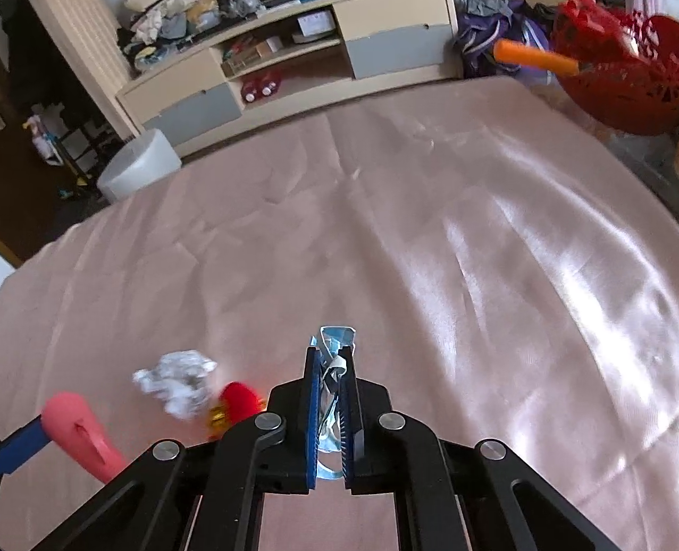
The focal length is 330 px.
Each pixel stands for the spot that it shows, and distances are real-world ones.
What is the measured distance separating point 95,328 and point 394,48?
4.446 ft

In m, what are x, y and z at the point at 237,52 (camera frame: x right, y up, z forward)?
(-0.416, 0.943, 1.096)

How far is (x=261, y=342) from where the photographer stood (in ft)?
0.653

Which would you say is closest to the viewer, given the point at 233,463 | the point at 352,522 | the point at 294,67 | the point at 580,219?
the point at 233,463

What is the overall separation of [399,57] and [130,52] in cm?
127.1

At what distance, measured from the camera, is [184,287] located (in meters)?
0.248

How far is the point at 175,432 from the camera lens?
0.570 feet

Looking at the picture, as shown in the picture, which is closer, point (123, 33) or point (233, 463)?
point (233, 463)

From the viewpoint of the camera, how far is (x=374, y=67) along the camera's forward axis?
3.762 feet

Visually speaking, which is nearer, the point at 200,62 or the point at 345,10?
the point at 345,10

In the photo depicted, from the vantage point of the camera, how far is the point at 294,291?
8.52 inches

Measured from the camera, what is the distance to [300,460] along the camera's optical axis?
0.220 ft

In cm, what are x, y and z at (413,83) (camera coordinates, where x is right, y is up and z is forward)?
(32.7, 82.4, 120.8)

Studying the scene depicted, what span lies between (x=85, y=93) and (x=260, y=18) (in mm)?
1065

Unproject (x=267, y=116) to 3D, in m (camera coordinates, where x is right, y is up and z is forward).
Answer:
(-0.305, 0.692, 1.281)

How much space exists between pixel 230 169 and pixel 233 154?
0.115 feet

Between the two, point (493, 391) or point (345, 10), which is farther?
point (345, 10)

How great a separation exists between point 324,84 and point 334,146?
111.4 centimetres

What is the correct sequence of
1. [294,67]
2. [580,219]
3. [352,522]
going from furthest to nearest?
1. [294,67]
2. [580,219]
3. [352,522]

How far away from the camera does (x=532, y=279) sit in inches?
6.82

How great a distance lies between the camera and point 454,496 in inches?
2.00

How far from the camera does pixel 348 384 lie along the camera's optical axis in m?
0.094

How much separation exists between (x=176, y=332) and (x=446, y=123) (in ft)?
1.001
